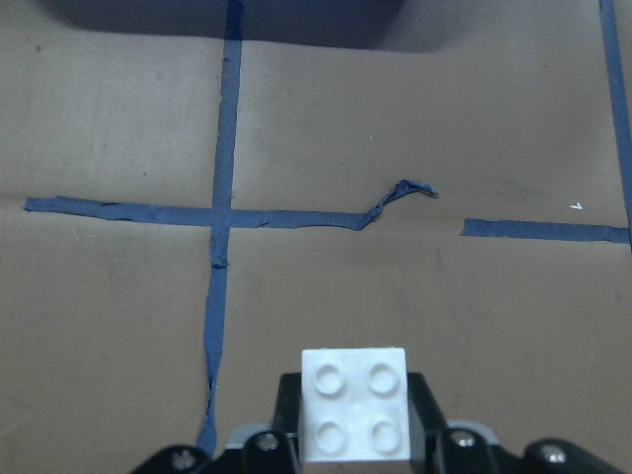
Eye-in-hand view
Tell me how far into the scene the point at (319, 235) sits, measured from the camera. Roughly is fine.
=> 25 cm
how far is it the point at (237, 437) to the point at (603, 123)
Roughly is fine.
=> 28 cm
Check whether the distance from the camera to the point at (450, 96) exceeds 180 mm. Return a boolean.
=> true
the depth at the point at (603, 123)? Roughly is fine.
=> 28 cm
